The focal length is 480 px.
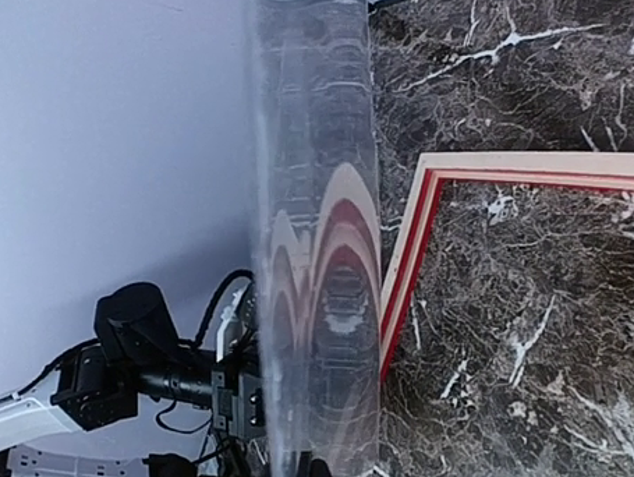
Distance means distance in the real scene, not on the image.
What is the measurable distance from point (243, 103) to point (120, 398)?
0.469 m

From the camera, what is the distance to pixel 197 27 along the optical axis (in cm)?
65.7

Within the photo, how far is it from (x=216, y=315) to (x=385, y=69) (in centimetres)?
38.0

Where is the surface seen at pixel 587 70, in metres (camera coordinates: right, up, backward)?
(0.207, 0.127, -0.310)

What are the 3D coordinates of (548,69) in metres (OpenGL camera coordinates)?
(0.192, 0.139, -0.347)

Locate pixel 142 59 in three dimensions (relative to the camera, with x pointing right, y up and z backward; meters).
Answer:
(-0.255, 0.265, -0.638)

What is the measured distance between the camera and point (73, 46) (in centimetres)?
59.2

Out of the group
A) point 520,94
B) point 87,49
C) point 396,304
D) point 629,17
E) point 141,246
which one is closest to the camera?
point 629,17

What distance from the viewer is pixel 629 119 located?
272 millimetres

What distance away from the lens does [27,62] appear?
57.0cm

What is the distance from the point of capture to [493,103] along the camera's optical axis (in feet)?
1.310

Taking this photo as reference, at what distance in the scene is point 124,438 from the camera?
0.760m

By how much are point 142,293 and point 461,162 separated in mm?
309

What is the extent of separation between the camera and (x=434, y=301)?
1.349 feet

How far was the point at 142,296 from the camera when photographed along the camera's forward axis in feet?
1.360

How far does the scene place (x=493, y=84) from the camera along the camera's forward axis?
40.4cm

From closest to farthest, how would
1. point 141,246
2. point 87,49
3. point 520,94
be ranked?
point 520,94 → point 87,49 → point 141,246

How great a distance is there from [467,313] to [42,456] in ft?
1.807

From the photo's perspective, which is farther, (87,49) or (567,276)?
(87,49)

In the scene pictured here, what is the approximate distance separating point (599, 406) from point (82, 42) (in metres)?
0.732

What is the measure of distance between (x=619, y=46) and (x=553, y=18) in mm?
81

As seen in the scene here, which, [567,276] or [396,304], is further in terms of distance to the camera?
[396,304]

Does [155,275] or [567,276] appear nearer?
[567,276]
